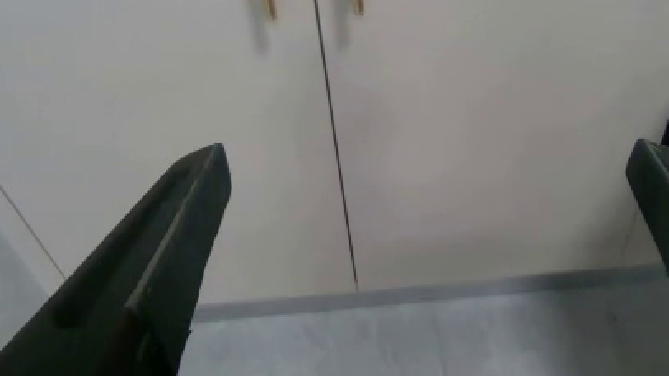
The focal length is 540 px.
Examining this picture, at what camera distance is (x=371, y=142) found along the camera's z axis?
635 millimetres

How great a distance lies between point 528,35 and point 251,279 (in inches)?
19.42

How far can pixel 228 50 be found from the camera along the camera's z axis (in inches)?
21.96

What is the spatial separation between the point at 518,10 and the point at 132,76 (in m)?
0.400

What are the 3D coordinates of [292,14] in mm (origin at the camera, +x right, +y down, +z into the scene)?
(-40, -170, 533)

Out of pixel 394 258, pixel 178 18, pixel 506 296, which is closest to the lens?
pixel 178 18

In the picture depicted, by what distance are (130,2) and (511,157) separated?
1.469ft

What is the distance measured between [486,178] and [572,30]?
20.9cm

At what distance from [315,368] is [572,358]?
397 millimetres

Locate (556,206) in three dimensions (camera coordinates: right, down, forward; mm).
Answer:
(299, 26, 703)

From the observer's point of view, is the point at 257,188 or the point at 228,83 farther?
the point at 257,188

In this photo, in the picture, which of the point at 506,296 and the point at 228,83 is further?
the point at 506,296

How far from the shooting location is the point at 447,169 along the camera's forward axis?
0.660 meters

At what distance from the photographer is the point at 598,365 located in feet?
2.557

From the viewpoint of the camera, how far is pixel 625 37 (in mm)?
547

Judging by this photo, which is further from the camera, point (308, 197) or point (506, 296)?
point (506, 296)

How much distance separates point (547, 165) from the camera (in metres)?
0.659

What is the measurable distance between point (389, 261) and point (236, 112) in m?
0.311

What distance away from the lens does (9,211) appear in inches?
27.13

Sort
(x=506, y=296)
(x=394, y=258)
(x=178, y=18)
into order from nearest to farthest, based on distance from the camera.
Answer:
(x=178, y=18) → (x=394, y=258) → (x=506, y=296)

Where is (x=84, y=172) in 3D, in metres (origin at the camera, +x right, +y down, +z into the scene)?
(-0.286, -0.018, 0.654)

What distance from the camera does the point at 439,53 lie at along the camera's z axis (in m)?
0.560

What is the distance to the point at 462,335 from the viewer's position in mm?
853
